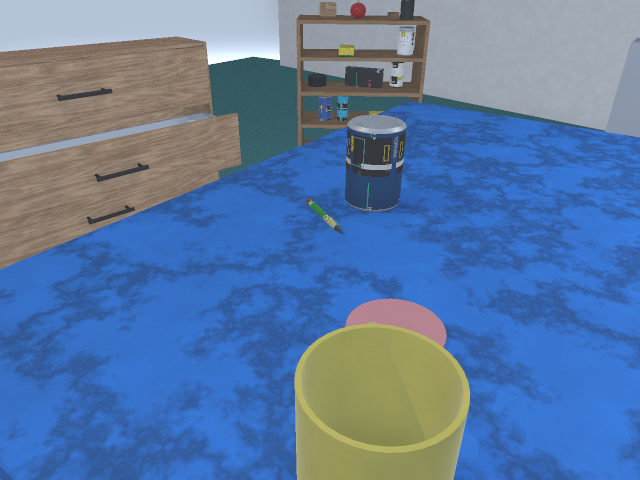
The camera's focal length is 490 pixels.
[request] Next, the distance between the can near column 374, row 162 and the mug near column 378, row 406.
[A] 1.008 metres
[B] 0.513 metres
[C] 0.719 metres
[D] 0.366 metres
[reply] [D] 0.366 metres
[request] Given the surface at column 318, row 231 and the surface at column 56, row 422, return the one farther from the camera.
[A] the surface at column 56, row 422
[B] the surface at column 318, row 231
[reply] [B] the surface at column 318, row 231
[request] Would you say the can near column 374, row 162 lies more than 1.3 metres from where the camera is?
[A] No
[B] Yes
[reply] [A] No
[request] please estimate depth for the pen near column 324, row 215
[A] 0.315 metres
[B] 0.614 metres
[reply] [B] 0.614 metres
[request] Of the surface at column 195, row 225 and the mug near column 378, row 406, which has the smaller depth?
[A] the mug near column 378, row 406
[B] the surface at column 195, row 225
[reply] [A] the mug near column 378, row 406
[request] How far away from the viewer does the surface at column 340, row 21 sit?
[A] 22.566 metres
[B] 2.204 metres
[C] 10.392 metres
[D] 4.786 metres
[reply] [B] 2.204 metres
[request] From this vantage point, how far off is the surface at column 592, row 146?
[A] 0.434 metres
[B] 0.889 metres
[C] 1.819 metres
[reply] [B] 0.889 metres
